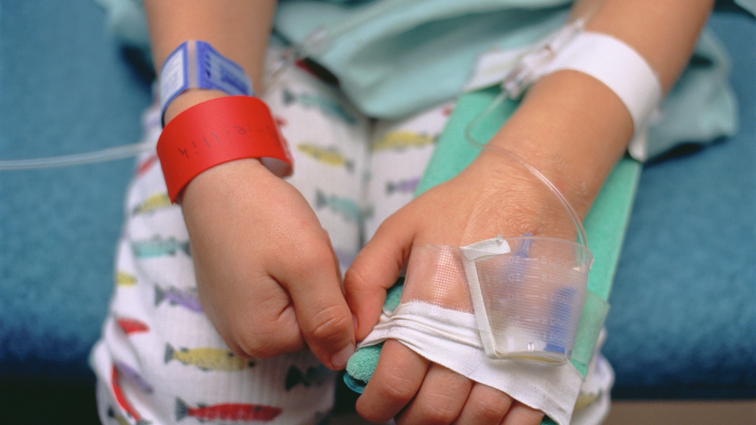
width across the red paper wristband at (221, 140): 1.1 inches
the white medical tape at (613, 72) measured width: 0.8 inches
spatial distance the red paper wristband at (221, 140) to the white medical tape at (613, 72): 7.3 inches
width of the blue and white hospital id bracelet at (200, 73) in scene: 0.9 inches
